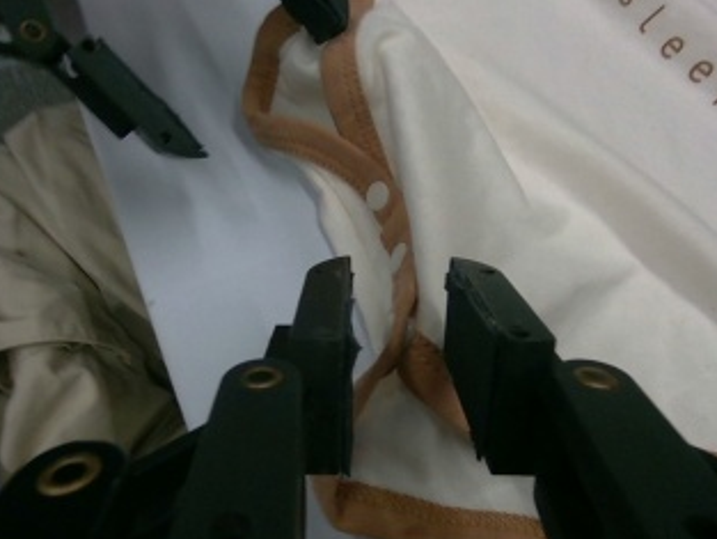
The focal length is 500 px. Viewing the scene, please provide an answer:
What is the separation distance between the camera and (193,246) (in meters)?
0.15

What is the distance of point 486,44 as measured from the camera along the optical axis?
0.647 ft

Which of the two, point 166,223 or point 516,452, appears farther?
point 166,223

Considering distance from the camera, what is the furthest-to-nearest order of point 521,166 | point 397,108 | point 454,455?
point 521,166 → point 397,108 → point 454,455

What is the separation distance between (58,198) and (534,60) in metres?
0.24

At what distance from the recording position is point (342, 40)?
15.5 cm

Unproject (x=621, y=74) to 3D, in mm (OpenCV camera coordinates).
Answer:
(101, -75, 189)

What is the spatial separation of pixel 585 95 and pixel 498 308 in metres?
0.14

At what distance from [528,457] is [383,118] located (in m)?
0.11

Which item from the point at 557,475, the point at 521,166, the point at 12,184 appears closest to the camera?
the point at 557,475

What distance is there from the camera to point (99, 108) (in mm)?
144

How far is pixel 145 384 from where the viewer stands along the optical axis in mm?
260

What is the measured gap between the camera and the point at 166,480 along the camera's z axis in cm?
6.3

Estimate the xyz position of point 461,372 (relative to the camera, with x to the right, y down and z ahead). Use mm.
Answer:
(18, 18, 89)

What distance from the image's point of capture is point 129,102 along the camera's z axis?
139 mm

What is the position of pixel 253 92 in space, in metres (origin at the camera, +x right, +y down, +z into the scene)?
(-0.036, -0.061, 0.172)

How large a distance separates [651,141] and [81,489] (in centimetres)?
19.4

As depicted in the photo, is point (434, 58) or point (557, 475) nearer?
point (557, 475)

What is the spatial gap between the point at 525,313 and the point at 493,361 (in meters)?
0.01

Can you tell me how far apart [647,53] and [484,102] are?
0.235ft

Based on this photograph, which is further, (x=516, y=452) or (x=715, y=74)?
(x=715, y=74)

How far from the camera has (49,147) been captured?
0.27 m

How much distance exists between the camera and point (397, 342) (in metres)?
0.12
